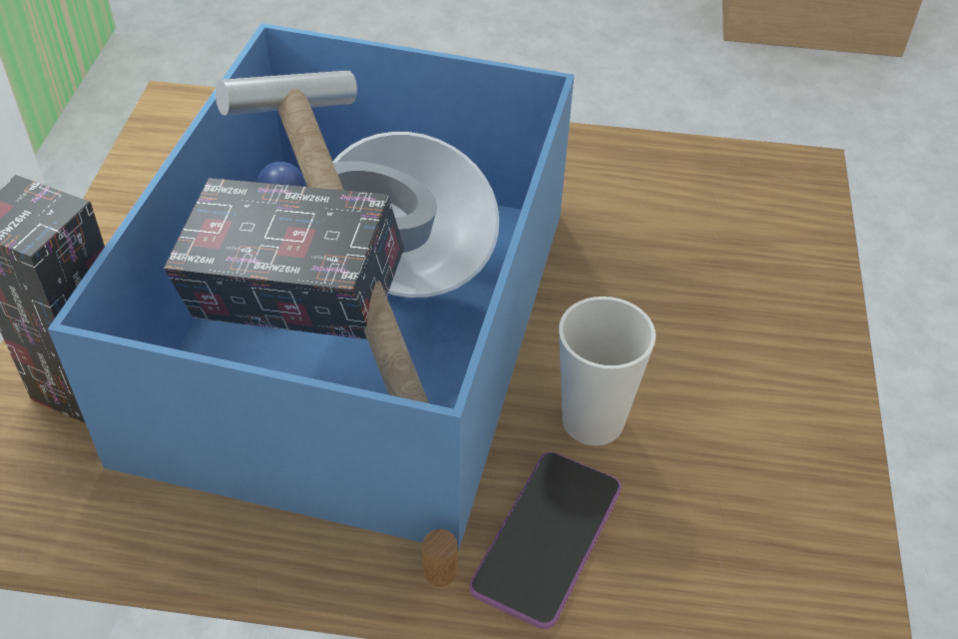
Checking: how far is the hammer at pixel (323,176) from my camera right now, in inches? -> Approx. 33.2 inches.
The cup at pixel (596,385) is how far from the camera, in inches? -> Approx. 33.7 inches.
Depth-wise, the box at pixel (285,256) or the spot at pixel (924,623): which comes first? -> The box at pixel (285,256).
